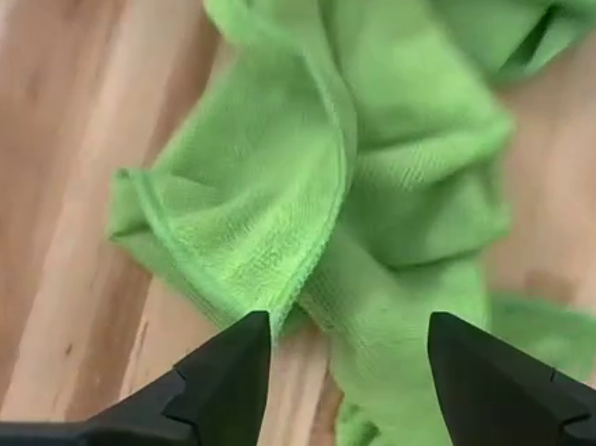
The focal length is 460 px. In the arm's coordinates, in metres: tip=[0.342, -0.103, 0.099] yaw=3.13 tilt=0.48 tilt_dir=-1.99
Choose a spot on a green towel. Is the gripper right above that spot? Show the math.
Green towel: at (316, 209)
Spot straight below the gripper: (290, 315)
Offset right in the picture ≈ 0.000 m
Offset up in the picture ≈ 0.040 m
Picture right, in the arm's axes = (cos(yaw), sin(yaw)) = (cos(3.13), sin(3.13)) = (-1.000, 0.012)
Picture up, in the arm's axes = (-sin(yaw), cos(yaw)) = (-0.012, -1.000)
Move = offset right × picture right + offset up × picture up = 0.000 × (-1.000, 0.012) + 0.040 × (-0.012, -1.000) = (0.000, -0.040) m
New position = tip + move = (0.342, -0.103) + (0.000, -0.040) = (0.342, -0.143) m
Distance to move = √(0.000² + (-0.040)²) = 0.040 m
Lined up (within 0.02 m)? 0.040 ≥ 0.02, so no
